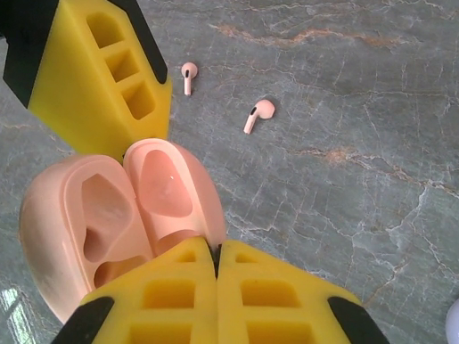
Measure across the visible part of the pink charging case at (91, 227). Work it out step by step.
Actual size ≈ 5.1 cm
Opposite edges: (27, 259), (206, 171)
Apparent size = √((206 - 27)² + (259 - 171)²) = 199 px
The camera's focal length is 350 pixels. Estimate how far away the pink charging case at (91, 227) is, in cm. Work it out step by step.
Distance from the camera = focal length · actual size / apparent size = 350 · 5.1 / 199 = 9.0 cm
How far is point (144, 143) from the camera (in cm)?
9.0
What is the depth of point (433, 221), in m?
0.223
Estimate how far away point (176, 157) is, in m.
0.088
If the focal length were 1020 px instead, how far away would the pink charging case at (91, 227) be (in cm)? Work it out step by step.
Distance from the camera = focal length · actual size / apparent size = 1020 · 5.1 / 199 = 26.1 cm
